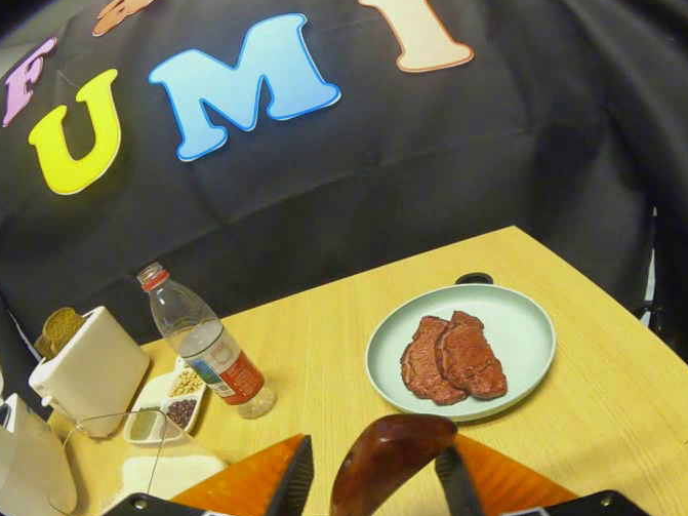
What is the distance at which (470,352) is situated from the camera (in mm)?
286

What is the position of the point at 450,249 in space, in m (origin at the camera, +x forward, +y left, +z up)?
(0.559, -0.185, 0.019)

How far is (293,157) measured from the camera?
0.598 metres

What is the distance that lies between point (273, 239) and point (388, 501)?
0.554m

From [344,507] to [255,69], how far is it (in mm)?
723

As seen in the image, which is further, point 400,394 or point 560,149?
point 560,149

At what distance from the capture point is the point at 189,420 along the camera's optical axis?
353 mm

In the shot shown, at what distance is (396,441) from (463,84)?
0.671 meters

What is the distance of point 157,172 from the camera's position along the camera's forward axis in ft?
1.966

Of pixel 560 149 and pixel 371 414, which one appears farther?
pixel 560 149

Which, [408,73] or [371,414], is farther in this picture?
[408,73]

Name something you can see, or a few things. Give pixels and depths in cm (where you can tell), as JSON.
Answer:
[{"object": "table", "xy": [637, 414], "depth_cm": 16.0}, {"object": "wooden spoon", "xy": [370, 486], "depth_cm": 8.9}, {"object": "rice cooker", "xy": [11, 455]}, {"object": "bottle", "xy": [206, 349], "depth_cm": 30.3}, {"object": "toaster", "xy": [91, 367]}]

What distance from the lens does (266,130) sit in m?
0.581

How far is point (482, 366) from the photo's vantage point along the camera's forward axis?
10.50 inches

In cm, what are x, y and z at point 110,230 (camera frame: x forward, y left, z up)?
(63.1, 54.8, 9.4)

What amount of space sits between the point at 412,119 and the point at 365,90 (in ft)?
0.360

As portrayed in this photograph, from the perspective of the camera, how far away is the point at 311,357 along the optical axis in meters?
0.422

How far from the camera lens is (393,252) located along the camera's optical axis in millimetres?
657
